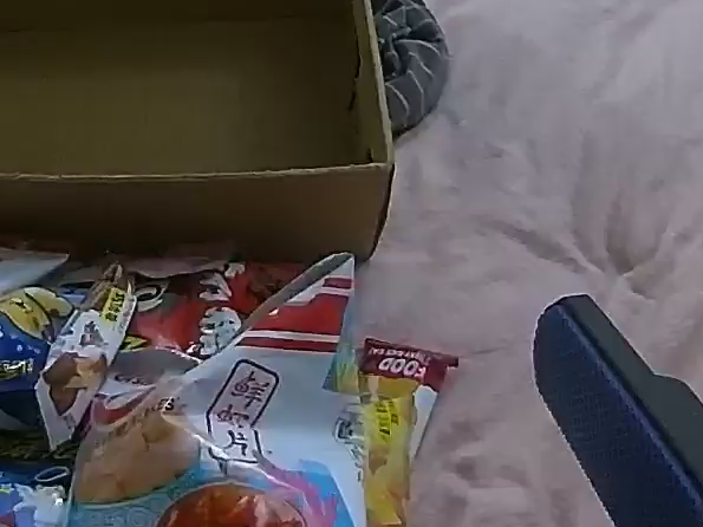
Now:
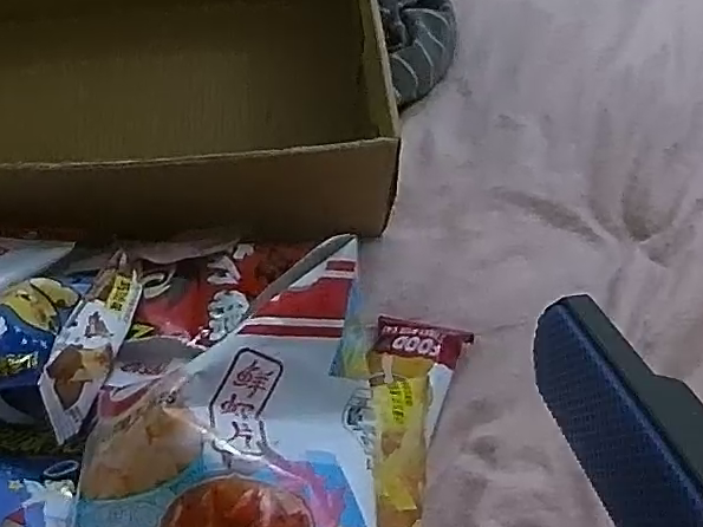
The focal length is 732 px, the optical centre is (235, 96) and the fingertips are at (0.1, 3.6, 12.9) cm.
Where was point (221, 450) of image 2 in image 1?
[218, 458]
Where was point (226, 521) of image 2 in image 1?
[220, 526]
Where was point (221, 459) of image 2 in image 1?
[217, 465]
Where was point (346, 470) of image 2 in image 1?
[338, 481]
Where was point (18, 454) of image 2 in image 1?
[8, 459]
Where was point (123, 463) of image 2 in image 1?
[118, 469]
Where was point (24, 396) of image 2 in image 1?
[18, 401]
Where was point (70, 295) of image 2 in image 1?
[64, 305]
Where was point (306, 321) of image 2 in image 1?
[302, 336]
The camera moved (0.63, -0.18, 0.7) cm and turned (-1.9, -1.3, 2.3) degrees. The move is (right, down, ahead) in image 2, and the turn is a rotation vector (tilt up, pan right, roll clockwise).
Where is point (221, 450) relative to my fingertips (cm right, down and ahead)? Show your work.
Match in image 1: (218, 458)
Lens distortion: large, but it mostly cancels out here
Corrected for the turn = (218, 458) rotated by (1.9, 1.3, -2.3) degrees = (249, 428)
Shift in x = 249 - 221 = 28 px
Pixels from centre = 249 - 235 = 14 px
Depth = (focal length * move right - pixels from centre * move ahead) / shift = (732 * 0.63 - 14 * 0.7) / 28 = (461.16 - 9.8) / 28 = 451.36 / 28 = 16.1 cm
Right of the camera: about -0.3 cm
Down from the camera: about 8.5 cm
Offset = (right, down, depth) - fingertips = (-0.3, 8.5, 16.1) - (0.1, 3.6, 12.9) = (-0.4, 4.9, 3.2) cm
Between the fingers? no
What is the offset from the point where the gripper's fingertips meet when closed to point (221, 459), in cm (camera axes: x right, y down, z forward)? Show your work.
Match in image 1: (217, 465)
Lens distortion: large, but it mostly cancels out here
Corrected for the turn = (217, 465) rotated by (1.9, 1.3, -2.3) degrees = (248, 435)
Shift in x = 248 - 221 = 27 px
Pixels from centre = 248 - 235 = 13 px
Depth = (focal length * move right - pixels from centre * move ahead) / shift = (732 * 0.63 - 13 * 0.7) / 27 = (461.16 - 9.1) / 27 = 452.06 / 27 = 16.7 cm
Right of the camera: about -0.4 cm
Down from the camera: about 9.1 cm
Offset = (right, down, depth) - fingertips = (-0.4, 9.1, 16.7) - (0.1, 3.6, 12.9) = (-0.5, 5.5, 3.8) cm
Between the fingers? no
